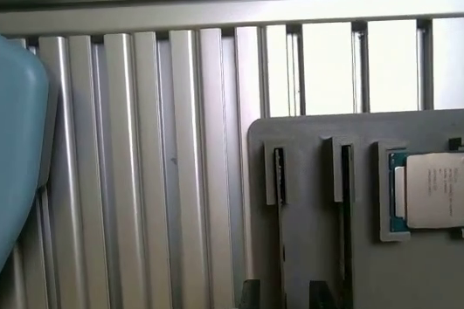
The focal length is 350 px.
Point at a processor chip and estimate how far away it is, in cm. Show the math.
Position in the image: (439, 179)
Endpoints: (438, 152), (440, 227)
Size in pixels = sqrt((440 - 438)**2 + (227 - 152)**2) = 75 px
Physical size ~ 4.3 cm
Distance from the camera = focal length * physical size / size in pixels = 350 * 4.3 / 75 = 20.1 cm
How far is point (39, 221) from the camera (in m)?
0.218
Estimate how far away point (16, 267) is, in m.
0.220
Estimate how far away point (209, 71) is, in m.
0.213
